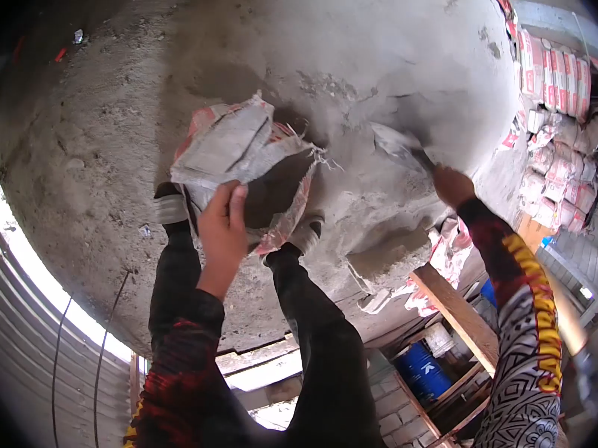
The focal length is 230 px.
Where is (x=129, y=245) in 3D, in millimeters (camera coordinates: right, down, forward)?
(-609, 75, 658)

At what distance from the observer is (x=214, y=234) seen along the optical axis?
0.943 feet

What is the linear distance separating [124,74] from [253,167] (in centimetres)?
52.1

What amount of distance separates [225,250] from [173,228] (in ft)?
1.488

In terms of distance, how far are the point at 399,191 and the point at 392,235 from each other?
237 millimetres

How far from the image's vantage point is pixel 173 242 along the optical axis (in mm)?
604

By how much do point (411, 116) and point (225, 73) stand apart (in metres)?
0.498

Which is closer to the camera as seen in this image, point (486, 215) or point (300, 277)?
point (486, 215)

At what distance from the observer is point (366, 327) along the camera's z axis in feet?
4.876

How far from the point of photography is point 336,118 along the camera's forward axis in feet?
1.719

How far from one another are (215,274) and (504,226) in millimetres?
447

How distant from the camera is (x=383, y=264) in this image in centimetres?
86.6

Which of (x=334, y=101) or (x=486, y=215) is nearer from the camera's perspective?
(x=486, y=215)

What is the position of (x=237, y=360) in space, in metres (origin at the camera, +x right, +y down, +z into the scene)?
(-0.386, 0.848, 1.209)

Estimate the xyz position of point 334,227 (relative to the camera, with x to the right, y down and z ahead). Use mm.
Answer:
(137, 14, 895)

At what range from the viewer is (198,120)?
483 mm

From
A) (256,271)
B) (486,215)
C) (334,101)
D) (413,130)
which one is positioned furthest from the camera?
(256,271)

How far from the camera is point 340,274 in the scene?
1087 millimetres

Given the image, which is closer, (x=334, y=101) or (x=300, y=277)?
(x=334, y=101)

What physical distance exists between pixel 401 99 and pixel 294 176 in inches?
14.36

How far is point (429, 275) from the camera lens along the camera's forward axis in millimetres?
881

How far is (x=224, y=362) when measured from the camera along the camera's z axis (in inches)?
46.11

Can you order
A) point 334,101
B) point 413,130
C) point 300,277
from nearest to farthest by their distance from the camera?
point 334,101, point 413,130, point 300,277
